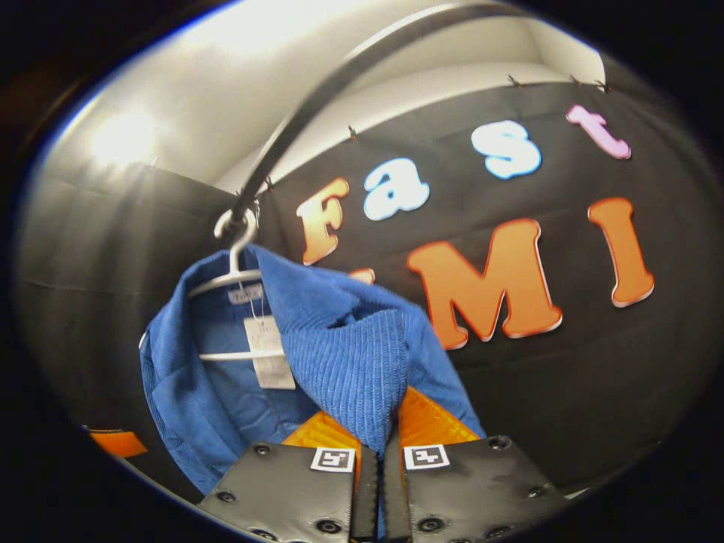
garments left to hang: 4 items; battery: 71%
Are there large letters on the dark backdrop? Yes, there are.
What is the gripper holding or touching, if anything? Part of the blue corduroy garment
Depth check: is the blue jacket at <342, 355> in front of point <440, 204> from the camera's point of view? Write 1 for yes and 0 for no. 1
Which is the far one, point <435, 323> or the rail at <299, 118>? point <435, 323>
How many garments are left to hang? 4 items
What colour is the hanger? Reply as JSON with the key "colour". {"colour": "white"}
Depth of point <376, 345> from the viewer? ~12.3 centimeters
